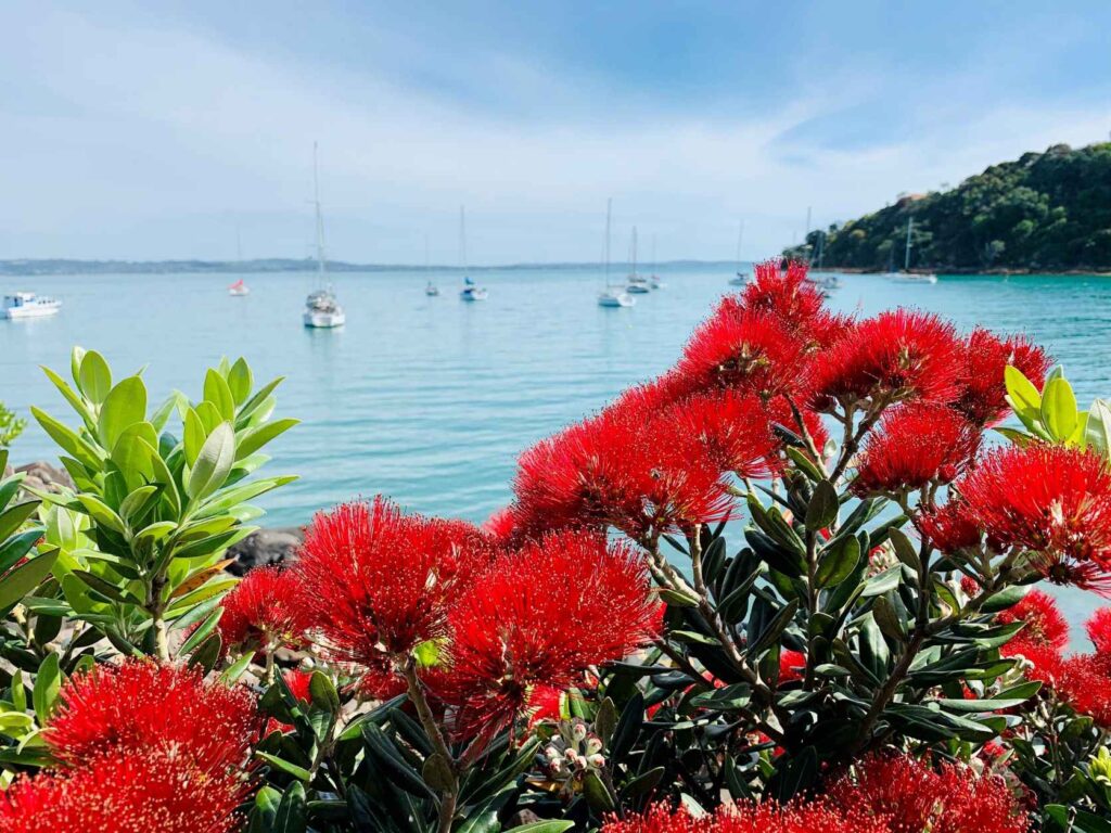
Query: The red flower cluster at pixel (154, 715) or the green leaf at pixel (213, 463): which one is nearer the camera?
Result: red flower cluster
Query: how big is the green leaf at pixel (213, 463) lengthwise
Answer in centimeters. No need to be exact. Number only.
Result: 7
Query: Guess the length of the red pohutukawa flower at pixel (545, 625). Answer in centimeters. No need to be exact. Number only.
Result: 12
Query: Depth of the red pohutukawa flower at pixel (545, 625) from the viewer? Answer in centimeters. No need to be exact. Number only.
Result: 43
